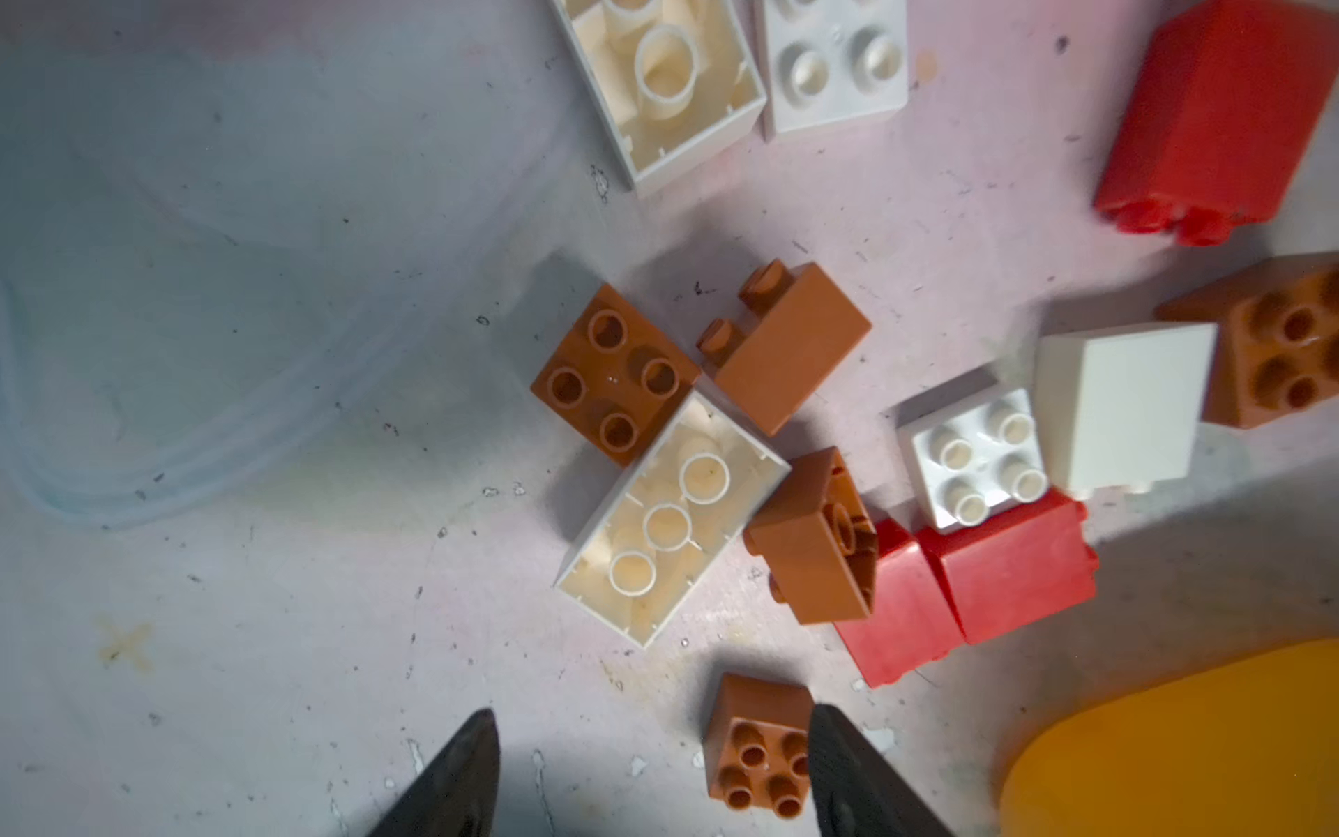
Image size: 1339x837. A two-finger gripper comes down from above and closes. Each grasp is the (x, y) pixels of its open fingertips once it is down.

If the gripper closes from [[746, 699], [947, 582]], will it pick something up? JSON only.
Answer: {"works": false, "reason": "misses"}

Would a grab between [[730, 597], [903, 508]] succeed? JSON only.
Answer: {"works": true}

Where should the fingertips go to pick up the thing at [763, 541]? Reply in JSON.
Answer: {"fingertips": [[735, 596], [868, 516]]}

